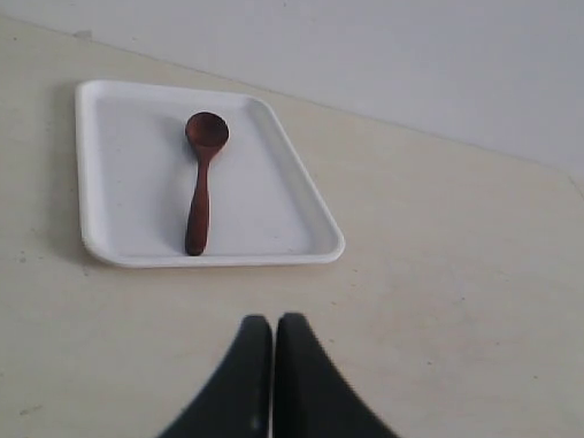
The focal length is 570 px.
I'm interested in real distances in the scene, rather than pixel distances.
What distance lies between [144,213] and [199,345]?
0.415 feet

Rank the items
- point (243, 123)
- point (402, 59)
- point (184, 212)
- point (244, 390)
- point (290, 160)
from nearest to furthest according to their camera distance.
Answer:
point (244, 390) → point (184, 212) → point (290, 160) → point (243, 123) → point (402, 59)

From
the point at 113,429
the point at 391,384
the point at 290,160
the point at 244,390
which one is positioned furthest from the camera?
the point at 290,160

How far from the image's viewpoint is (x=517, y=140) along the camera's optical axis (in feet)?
2.250

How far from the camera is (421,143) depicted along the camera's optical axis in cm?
67.1

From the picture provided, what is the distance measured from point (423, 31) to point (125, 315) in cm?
44.2

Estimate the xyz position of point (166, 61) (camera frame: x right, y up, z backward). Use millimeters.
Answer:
(-147, 183, -654)

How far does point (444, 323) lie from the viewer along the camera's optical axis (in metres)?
0.426

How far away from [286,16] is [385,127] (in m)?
0.174

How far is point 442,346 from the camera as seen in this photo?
1.331 ft

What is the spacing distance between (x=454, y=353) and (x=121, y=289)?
232 millimetres

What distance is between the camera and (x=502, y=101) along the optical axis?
65.5 centimetres

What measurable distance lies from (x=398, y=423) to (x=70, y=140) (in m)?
0.340

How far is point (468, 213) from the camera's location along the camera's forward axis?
1.861ft

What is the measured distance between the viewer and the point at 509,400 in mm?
383

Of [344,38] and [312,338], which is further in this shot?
[344,38]

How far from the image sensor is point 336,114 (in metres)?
0.669

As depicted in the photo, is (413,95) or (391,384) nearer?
(391,384)

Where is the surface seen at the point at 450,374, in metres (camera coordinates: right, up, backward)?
(0.106, -0.104, -0.387)

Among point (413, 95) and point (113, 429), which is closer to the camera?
point (113, 429)

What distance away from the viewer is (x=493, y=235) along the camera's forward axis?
547 mm

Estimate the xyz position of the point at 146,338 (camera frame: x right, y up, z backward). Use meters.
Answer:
(-0.087, -0.071, -0.339)

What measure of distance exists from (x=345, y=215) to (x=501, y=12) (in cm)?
28.5
